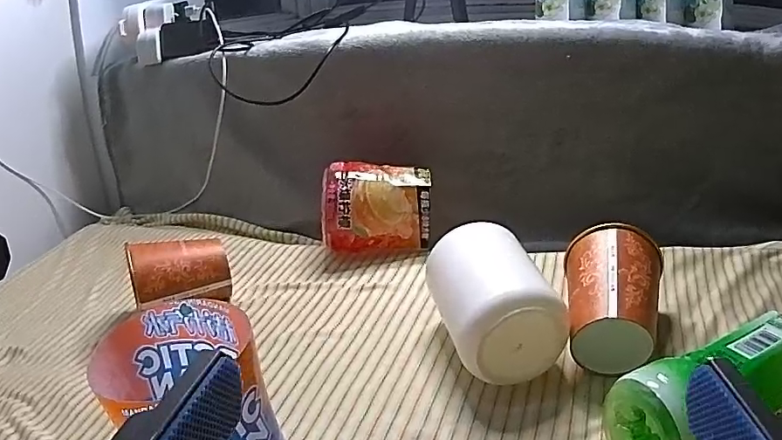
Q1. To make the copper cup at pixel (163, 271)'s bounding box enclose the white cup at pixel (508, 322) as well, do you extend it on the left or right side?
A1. right

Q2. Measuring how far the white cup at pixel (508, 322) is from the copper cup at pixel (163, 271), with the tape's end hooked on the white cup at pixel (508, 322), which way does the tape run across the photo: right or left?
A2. left

